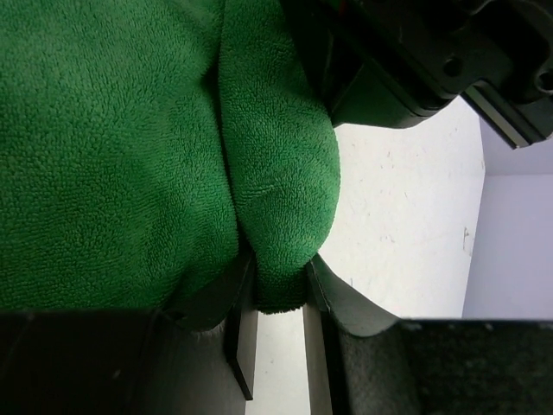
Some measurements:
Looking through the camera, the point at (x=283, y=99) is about 12.6 centimeters away.
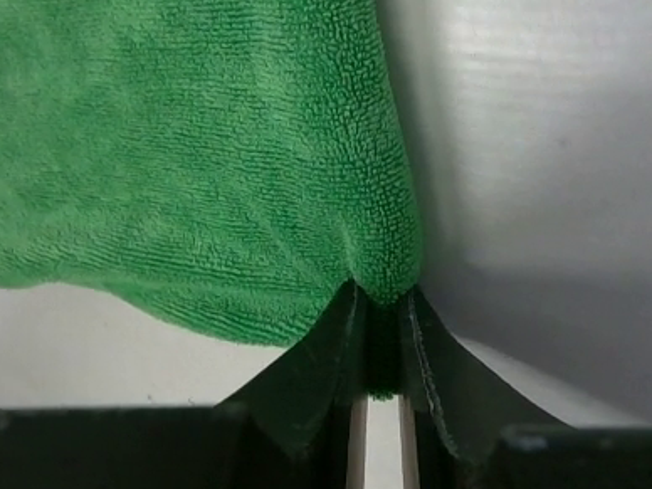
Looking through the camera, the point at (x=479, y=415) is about 7.5 centimeters away.
